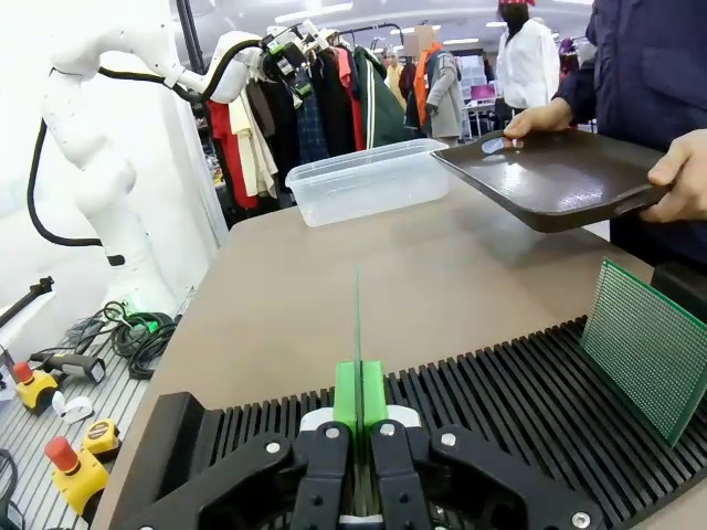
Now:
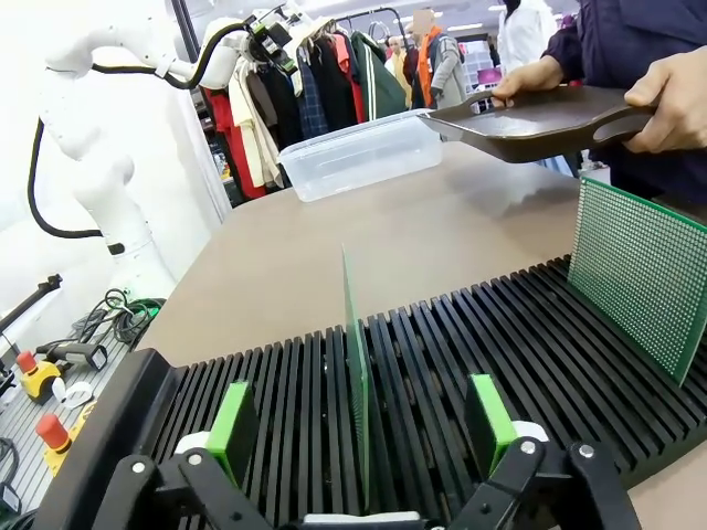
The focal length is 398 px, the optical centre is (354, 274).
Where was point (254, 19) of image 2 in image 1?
[272, 38]
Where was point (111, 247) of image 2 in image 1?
[110, 258]
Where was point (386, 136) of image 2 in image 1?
[394, 169]
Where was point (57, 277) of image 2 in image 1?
[49, 280]
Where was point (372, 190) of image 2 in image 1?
[379, 221]
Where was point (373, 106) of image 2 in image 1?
[372, 123]
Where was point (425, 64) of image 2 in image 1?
[422, 80]
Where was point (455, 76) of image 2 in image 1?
[451, 94]
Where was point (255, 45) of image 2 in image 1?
[270, 64]
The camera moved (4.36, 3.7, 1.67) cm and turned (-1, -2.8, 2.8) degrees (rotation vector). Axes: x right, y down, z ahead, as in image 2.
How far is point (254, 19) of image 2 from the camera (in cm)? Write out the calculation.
Same point in image 1: (272, 38)
Lens distortion: too large to triangulate
Depth by eye ≈ 69.8 cm
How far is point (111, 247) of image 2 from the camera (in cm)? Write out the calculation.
Same point in image 1: (110, 258)
Lens distortion: too large to triangulate
Depth by eye ≈ 79.9 cm
